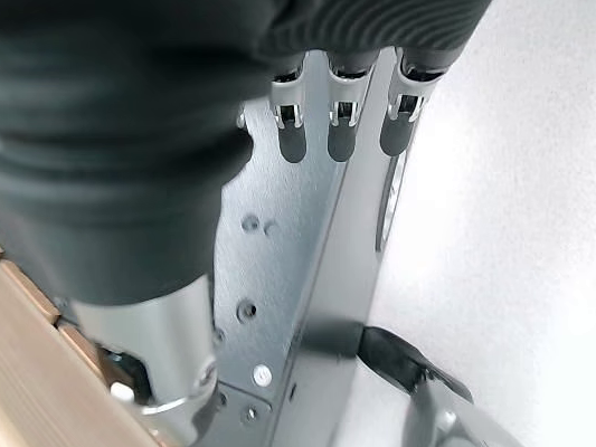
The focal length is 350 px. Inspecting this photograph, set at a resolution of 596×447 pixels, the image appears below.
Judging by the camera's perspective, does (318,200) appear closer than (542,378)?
Yes

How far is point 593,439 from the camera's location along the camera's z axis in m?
0.515

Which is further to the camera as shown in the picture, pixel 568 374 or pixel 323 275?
pixel 568 374

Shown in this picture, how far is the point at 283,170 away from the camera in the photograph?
20.1 centimetres

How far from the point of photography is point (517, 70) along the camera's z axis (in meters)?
0.662

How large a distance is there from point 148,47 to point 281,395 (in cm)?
16.6

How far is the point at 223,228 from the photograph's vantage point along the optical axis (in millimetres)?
202

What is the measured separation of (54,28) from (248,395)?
0.565 feet

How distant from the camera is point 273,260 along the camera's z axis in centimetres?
18.9

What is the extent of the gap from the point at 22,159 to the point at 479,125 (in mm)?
728

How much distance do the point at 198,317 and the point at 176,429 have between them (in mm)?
35

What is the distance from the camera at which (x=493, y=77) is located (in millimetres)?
669

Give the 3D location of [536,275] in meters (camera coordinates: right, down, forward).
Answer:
(0.390, 0.086, 0.582)

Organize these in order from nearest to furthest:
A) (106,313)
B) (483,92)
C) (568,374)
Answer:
(106,313) → (568,374) → (483,92)

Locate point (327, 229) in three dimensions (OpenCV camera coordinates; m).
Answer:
(0.016, 0.003, 0.188)

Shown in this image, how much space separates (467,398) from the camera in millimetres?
546

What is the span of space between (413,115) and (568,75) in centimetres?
68.3

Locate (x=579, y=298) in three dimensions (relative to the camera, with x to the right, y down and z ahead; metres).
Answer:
(0.445, 0.120, 0.561)

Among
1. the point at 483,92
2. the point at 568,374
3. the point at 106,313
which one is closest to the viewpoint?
the point at 106,313

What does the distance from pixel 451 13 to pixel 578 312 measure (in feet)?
2.165

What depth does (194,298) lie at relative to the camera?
0.068 meters

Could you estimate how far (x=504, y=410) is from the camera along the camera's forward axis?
547 millimetres

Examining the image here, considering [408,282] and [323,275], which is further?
[408,282]
